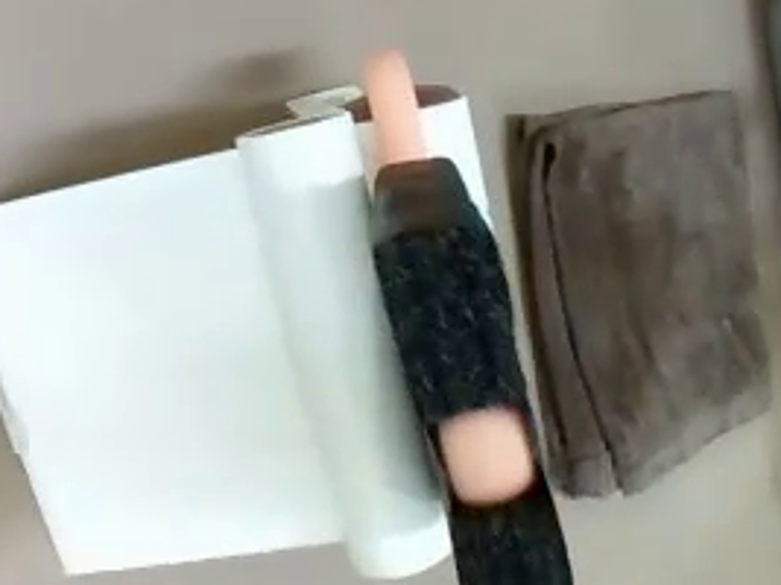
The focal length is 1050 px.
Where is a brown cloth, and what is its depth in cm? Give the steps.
Location: (630, 203)
Opposite edges: (620, 105), (664, 471)
Span in pixels = √((664 - 620)² + (471 - 105)²) = 369 px
Physical span ≈ 16.2 cm
Distance from the camera = focal length · physical span / span in pixels = 1050 · 16.2 / 369 = 46.1 cm
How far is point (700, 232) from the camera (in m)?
0.493
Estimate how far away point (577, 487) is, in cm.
43.2
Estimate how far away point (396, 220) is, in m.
0.172
